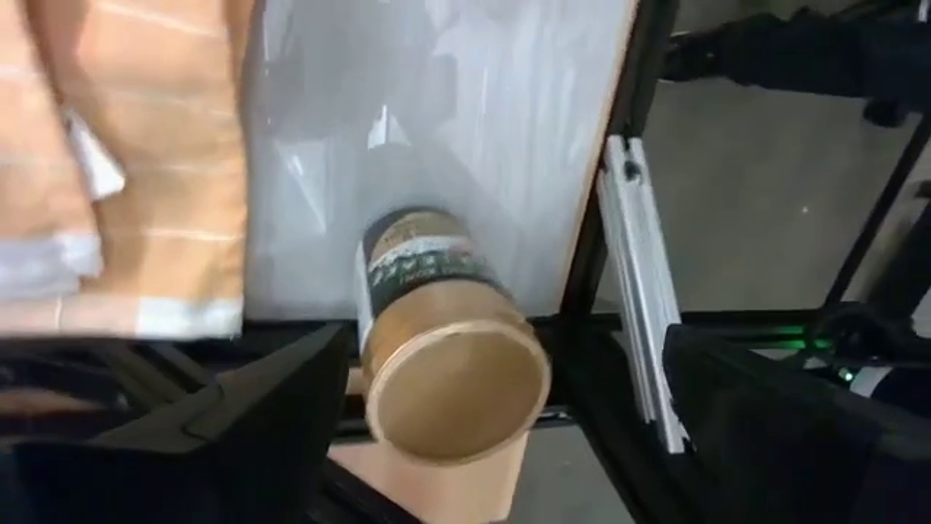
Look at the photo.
Can the hand, opened 12 cm, get around the tan spice cylinder at [454, 357]? -> yes
What's the depth of the tan spice cylinder at [454, 357] in this frame? -> about 13.9 cm
